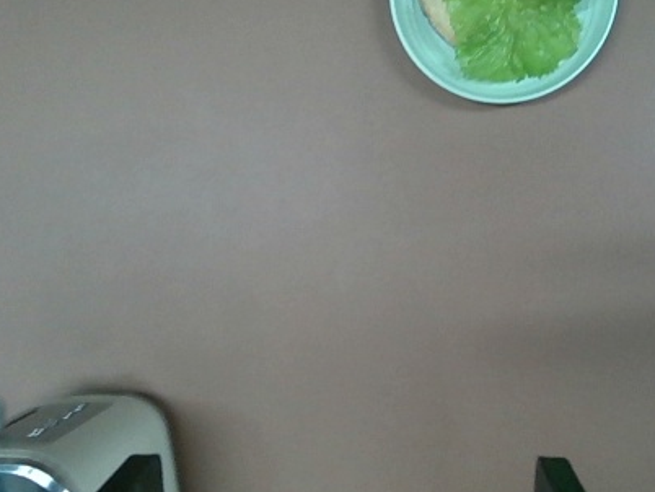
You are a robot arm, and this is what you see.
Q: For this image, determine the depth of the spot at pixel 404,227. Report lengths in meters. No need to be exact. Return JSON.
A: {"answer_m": 0.59}
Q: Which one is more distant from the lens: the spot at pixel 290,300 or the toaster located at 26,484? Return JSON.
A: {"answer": "spot at pixel 290,300"}
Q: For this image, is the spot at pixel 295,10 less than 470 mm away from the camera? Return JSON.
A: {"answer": false}
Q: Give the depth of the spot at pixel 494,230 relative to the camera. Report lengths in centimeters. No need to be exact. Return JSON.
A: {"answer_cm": 58}
